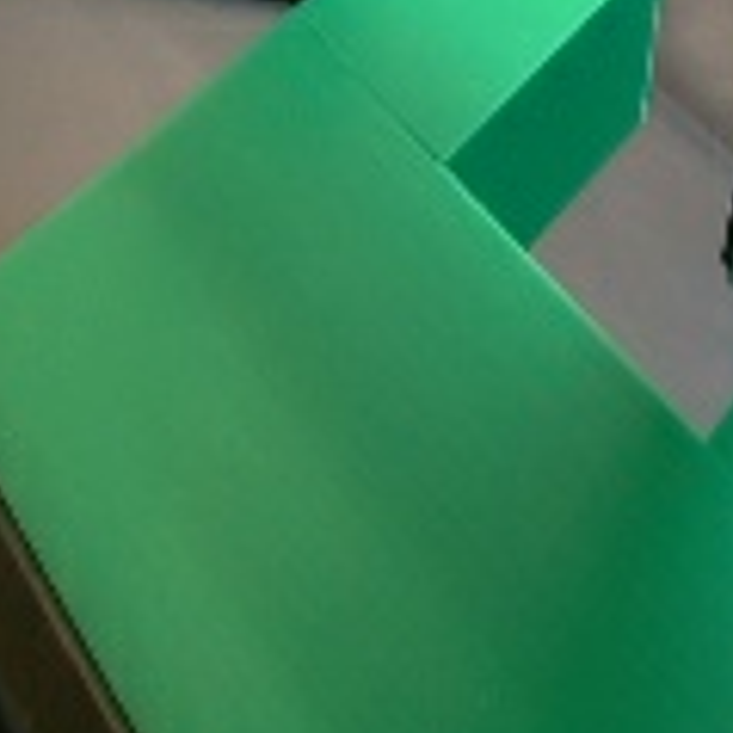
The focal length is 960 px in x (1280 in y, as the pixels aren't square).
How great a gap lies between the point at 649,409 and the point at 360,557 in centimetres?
3.2

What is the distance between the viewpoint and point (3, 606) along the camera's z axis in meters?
0.088

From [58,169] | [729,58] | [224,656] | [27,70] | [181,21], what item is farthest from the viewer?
[729,58]

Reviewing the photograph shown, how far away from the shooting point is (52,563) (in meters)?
0.101

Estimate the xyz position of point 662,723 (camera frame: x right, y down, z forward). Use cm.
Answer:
(2.7, 2.4, 8.8)

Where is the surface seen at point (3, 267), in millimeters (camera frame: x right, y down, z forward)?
(-42, -9, 117)

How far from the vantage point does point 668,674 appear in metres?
0.089

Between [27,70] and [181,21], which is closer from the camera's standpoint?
[27,70]

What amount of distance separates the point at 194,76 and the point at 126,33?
2.1 cm

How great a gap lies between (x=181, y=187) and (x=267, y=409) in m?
0.027

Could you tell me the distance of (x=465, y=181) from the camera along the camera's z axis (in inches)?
4.88

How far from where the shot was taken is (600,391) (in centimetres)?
10.1

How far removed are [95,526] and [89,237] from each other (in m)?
0.028

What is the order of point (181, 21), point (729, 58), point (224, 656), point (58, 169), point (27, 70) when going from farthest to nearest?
point (729, 58), point (181, 21), point (27, 70), point (58, 169), point (224, 656)

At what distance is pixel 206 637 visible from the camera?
0.096m

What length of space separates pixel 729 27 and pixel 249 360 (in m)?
0.492

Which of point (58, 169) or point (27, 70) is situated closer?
point (58, 169)

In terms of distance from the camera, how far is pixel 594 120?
14.1cm

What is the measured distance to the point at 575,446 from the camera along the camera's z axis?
0.099m

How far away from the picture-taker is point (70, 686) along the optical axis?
8.4 cm

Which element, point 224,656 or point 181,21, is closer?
point 224,656

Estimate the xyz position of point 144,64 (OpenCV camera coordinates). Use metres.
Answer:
(-0.060, -0.062, 0.265)

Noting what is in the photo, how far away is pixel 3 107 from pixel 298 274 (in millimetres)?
134
